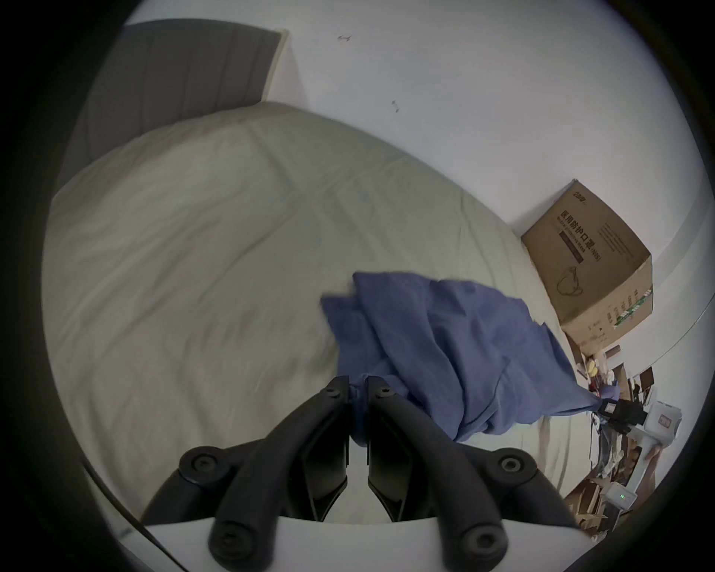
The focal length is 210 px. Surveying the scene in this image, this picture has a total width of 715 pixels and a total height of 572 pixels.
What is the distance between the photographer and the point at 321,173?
0.37m

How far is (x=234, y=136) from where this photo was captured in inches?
13.90

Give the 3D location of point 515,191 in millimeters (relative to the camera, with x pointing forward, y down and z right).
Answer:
(773, -462, 763)

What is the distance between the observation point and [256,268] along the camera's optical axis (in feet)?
0.66

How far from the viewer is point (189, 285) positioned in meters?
0.16

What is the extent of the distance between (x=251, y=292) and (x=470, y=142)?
98.7 centimetres

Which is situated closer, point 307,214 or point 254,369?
point 254,369

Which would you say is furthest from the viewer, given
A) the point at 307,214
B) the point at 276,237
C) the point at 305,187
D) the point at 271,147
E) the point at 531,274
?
the point at 531,274

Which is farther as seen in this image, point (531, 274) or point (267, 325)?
point (531, 274)

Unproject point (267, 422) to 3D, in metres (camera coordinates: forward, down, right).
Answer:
(0.127, 0.101, -0.067)

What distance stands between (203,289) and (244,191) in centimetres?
17.1

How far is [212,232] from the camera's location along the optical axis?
0.660 ft

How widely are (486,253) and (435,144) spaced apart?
0.58 metres

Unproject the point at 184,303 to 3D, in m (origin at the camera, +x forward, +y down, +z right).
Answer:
(0.148, 0.015, -0.156)

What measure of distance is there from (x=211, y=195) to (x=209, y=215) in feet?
0.15

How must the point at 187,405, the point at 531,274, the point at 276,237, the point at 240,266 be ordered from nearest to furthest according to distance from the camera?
the point at 187,405
the point at 240,266
the point at 276,237
the point at 531,274

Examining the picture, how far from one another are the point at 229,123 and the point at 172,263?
1.645 ft

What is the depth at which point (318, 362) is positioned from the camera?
174 mm

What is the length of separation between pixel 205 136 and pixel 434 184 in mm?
675

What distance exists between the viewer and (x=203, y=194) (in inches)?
8.91

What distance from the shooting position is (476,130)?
24.96 inches

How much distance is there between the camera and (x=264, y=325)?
6.78 inches

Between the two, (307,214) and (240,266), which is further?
(307,214)
